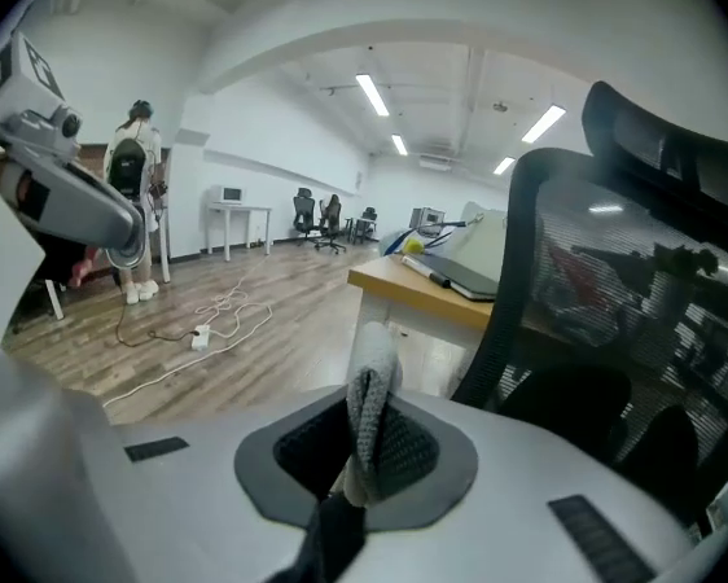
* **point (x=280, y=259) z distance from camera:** 283 centimetres
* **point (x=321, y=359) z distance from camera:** 115 centimetres
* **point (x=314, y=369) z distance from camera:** 106 centimetres
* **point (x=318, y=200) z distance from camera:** 434 centimetres
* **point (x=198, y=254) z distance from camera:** 223 centimetres
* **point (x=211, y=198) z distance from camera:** 214 centimetres
